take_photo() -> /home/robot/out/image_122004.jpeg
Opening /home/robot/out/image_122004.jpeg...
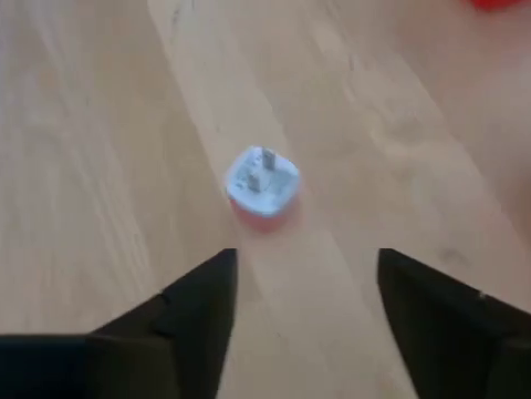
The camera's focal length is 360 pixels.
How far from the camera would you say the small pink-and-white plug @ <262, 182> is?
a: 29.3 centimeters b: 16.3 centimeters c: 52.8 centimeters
b

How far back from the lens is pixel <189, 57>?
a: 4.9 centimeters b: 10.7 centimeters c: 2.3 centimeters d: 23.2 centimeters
d

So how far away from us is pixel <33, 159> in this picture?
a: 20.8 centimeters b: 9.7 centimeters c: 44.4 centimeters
a

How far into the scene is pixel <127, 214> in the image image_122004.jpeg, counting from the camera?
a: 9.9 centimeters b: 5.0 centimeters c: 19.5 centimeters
c

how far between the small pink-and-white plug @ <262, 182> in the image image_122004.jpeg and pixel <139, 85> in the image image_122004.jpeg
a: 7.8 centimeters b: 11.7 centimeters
b

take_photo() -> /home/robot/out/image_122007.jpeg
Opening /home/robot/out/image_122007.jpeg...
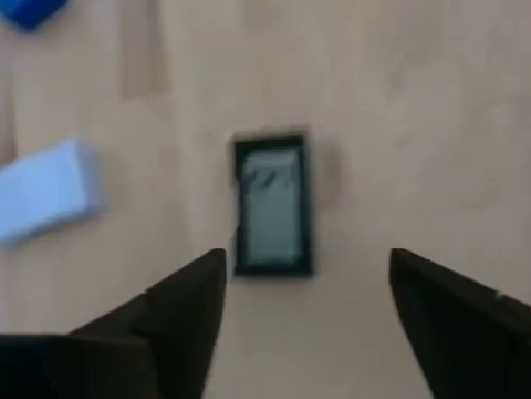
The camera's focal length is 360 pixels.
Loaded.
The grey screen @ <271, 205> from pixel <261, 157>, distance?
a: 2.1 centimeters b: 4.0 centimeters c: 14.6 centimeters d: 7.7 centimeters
a

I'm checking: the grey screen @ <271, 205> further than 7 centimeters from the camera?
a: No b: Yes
b

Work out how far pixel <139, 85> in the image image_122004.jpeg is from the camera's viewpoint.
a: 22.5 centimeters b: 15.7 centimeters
a

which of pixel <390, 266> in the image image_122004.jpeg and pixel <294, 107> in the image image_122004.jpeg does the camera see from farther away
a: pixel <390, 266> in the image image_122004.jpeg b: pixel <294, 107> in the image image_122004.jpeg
b

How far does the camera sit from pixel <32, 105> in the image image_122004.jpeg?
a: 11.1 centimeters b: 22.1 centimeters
b

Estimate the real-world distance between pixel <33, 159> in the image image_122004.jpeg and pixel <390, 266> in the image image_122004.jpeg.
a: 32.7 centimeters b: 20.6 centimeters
b

